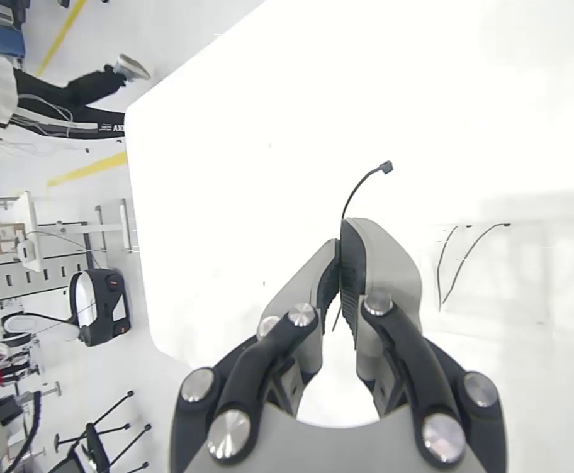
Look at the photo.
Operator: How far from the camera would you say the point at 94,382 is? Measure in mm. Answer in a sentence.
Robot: The camera is separated from the point at 94,382 by 3828 mm.
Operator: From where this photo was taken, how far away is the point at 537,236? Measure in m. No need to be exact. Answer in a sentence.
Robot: The range from the camera to the point at 537,236 is 0.19 m.
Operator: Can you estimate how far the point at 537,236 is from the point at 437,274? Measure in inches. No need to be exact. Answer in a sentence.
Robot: The distance of the point at 437,274 from the point at 537,236 is about 4 in.
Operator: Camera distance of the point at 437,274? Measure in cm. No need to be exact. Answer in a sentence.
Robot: The point at 437,274 is at a depth of 25 cm.
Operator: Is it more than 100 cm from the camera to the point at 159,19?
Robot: yes
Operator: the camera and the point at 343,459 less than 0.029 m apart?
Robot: no
